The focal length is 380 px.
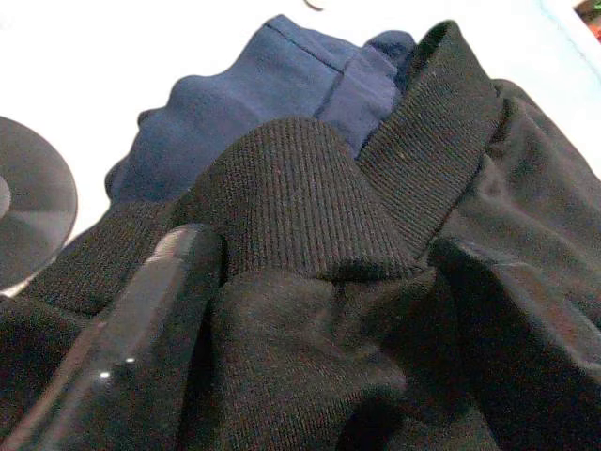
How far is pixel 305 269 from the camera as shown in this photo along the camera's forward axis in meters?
0.089

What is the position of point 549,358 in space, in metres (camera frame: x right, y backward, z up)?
(0.039, -0.061, -0.021)

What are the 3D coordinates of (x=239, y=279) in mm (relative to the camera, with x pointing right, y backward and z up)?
(-15, -88, -13)

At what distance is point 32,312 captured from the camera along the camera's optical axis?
0.266 ft

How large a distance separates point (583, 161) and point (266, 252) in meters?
0.159

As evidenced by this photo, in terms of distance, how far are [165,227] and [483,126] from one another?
4.82 inches

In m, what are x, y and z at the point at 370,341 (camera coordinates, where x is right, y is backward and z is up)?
(0.016, -0.088, -0.027)

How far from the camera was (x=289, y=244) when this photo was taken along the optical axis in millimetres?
91

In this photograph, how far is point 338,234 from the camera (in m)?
0.091

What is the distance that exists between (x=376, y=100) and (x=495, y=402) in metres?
0.107

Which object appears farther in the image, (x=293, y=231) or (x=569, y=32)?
(x=569, y=32)

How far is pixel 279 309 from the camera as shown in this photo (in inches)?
3.24

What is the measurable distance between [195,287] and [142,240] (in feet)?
0.137

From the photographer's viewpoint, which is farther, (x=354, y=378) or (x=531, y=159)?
(x=531, y=159)

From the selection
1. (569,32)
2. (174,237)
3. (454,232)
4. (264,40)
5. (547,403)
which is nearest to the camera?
(547,403)

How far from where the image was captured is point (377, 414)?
0.273 ft

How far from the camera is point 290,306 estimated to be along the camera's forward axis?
84 millimetres

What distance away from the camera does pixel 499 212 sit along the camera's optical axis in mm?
130

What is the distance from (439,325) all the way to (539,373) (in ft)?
0.091

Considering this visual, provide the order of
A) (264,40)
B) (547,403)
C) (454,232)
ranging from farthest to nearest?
(264,40), (454,232), (547,403)

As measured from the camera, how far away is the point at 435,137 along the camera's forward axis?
0.448 feet

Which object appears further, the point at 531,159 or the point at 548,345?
the point at 531,159

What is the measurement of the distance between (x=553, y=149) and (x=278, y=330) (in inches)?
5.23
